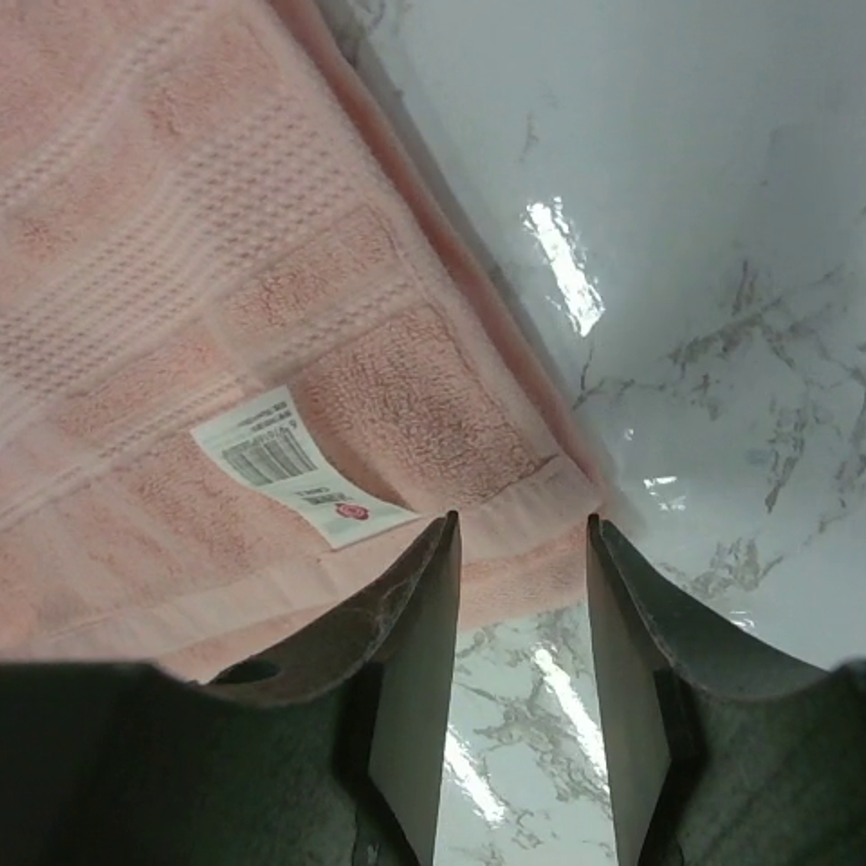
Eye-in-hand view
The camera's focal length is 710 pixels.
Could you estimate how far the tag at (302, 466) is from the camera? (Unit: centimetres) Answer in a sentence.
It's roughly 17.0 centimetres from the lens.
You're trying to reach the tag at (302, 466). Move left or right? Tell me briefly.
Left, judging by the image.
